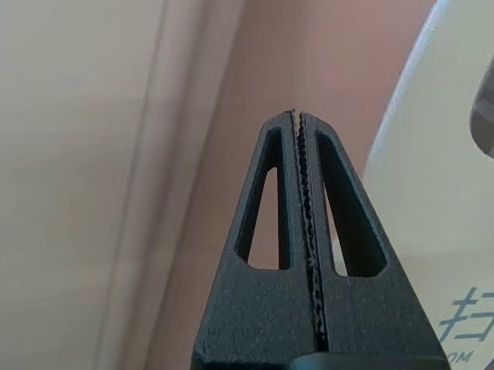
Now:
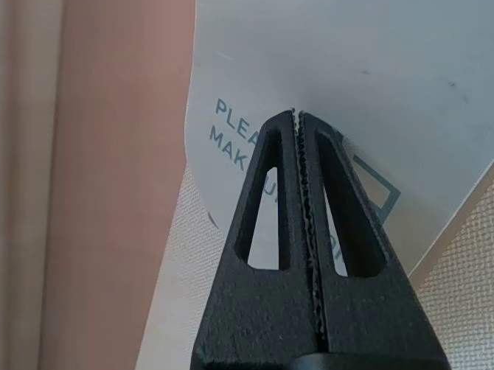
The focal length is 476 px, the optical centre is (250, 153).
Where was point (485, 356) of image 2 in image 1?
out of view
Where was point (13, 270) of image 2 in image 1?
[147, 295]
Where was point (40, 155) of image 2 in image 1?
[186, 200]
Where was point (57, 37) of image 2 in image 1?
[219, 104]
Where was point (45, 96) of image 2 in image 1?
[201, 151]
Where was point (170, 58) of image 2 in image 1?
hidden
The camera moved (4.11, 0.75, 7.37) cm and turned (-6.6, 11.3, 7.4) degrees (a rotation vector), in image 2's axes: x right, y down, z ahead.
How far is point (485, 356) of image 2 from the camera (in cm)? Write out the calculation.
Match in image 1: out of view, so can't triangulate
Depth by eye ≈ 13.1 cm
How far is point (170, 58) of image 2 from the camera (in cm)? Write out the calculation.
Match in image 1: hidden, so can't triangulate
Depth by eye ≈ 36.7 cm
